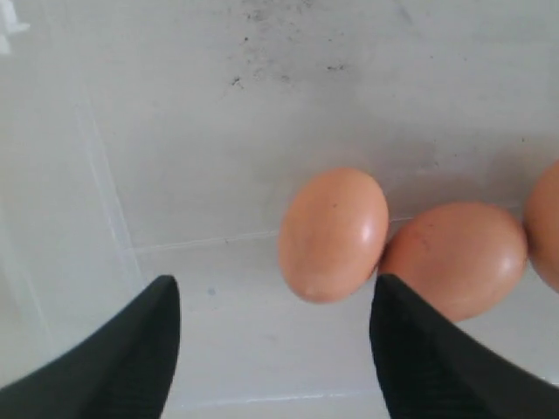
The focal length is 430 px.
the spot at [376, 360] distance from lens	11.4 cm
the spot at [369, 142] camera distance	19.2 cm
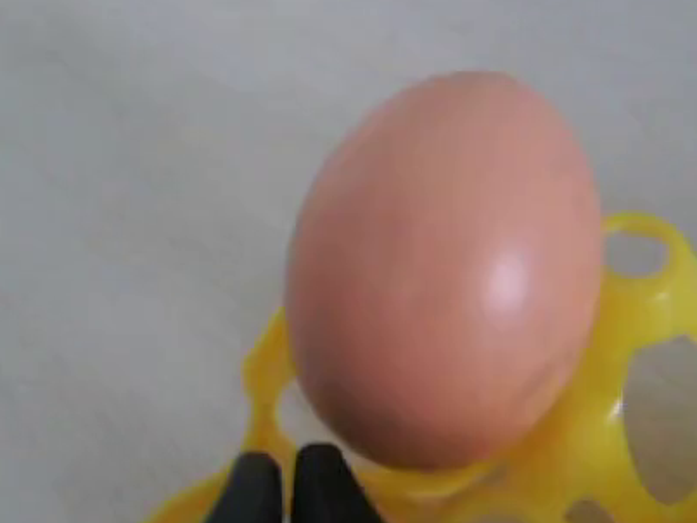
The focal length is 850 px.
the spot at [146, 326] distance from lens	19.3 cm
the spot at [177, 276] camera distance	20.0 cm
